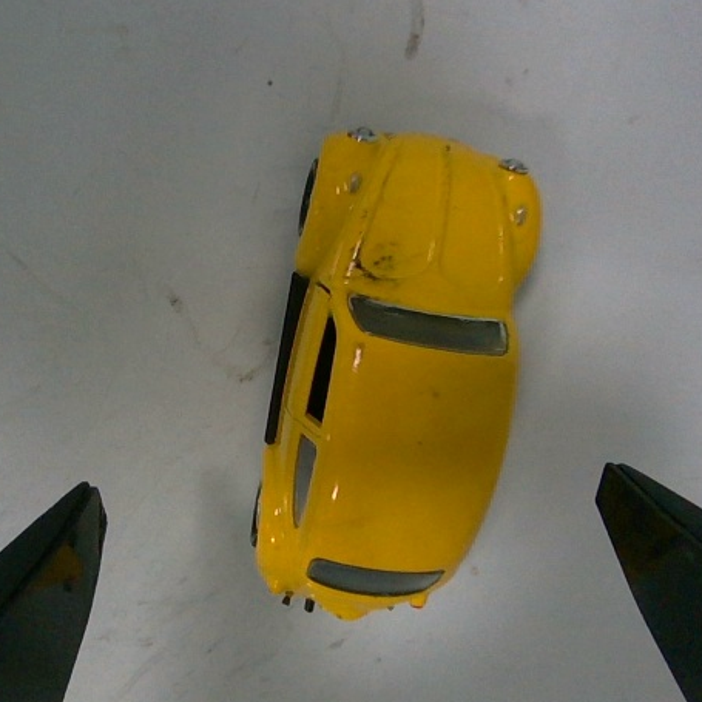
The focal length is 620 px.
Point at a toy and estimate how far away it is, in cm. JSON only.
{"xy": [406, 389], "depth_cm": 9.8}
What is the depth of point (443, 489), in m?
0.102
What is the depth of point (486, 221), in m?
0.105
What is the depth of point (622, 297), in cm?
14.6
